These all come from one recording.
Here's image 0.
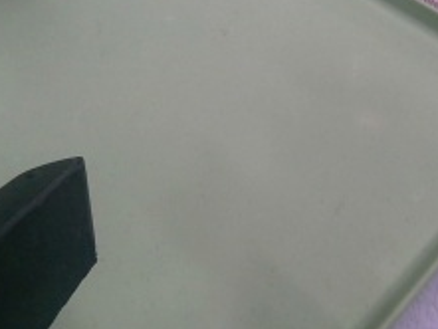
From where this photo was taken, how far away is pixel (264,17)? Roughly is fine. 0.26 metres
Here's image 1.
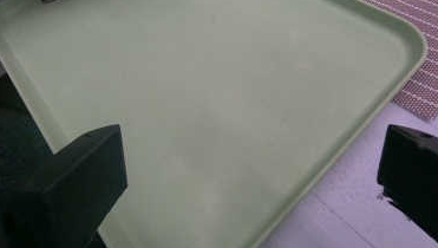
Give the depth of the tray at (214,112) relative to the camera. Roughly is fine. 0.20 metres
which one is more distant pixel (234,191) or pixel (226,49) pixel (226,49)
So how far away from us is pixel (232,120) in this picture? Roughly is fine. 0.19 metres
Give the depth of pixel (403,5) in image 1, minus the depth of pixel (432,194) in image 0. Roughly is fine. 0.04 metres
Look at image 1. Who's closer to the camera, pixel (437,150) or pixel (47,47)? pixel (437,150)
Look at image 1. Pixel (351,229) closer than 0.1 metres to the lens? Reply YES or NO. NO
